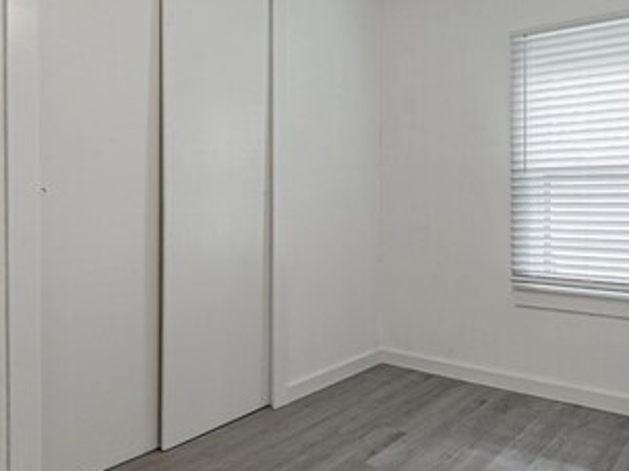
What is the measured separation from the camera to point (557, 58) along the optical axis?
2.90m

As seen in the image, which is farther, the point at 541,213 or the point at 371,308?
the point at 371,308

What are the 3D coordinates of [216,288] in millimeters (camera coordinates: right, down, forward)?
(-472, 262, 3009)

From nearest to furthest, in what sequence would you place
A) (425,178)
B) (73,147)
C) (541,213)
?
(73,147) → (541,213) → (425,178)

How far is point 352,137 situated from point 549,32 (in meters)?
1.48

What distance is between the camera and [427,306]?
3705 mm

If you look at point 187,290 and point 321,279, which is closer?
point 187,290

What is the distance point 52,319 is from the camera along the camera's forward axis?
249 cm

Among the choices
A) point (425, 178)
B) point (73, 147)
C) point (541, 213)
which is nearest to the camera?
point (73, 147)

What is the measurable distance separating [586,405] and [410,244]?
1529 mm

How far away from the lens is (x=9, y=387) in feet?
7.62

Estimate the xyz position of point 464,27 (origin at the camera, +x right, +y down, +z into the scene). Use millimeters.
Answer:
(1006, -1388, 3343)

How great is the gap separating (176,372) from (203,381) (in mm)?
170

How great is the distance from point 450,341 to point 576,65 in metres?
1.97

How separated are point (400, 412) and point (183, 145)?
186 cm

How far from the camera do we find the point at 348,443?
2.77 m

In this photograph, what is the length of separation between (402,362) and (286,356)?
0.96 meters

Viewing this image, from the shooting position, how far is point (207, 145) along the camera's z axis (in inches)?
115

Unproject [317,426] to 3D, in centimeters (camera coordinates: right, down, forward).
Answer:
(5, 100, 299)

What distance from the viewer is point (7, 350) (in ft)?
7.58

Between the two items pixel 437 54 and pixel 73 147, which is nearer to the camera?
pixel 73 147

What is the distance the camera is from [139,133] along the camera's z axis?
106 inches

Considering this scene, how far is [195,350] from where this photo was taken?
116 inches
